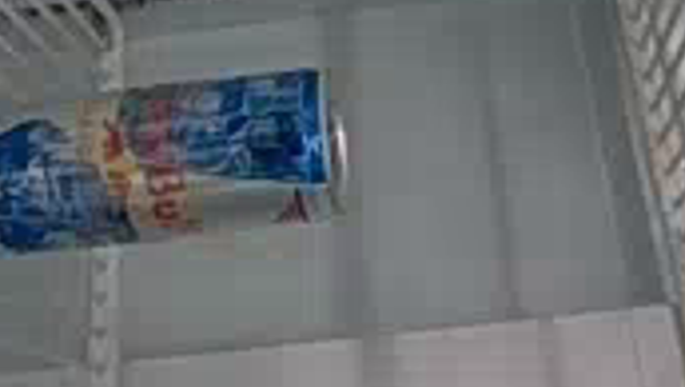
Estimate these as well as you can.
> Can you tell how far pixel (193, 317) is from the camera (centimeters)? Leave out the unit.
44.5
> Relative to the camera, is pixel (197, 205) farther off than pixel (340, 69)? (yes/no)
No
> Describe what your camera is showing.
A blurry, tilted view shows a blue, silver and red printed can against a pale grey surface, with white wire racks or grilles near the edges.
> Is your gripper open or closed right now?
I can't tell, because no gripper fingers are clearly visible in this view.
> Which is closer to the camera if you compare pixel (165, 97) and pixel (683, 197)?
pixel (165, 97)
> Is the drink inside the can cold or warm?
Can't tell from a photo.
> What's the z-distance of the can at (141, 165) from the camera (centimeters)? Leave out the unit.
28.3
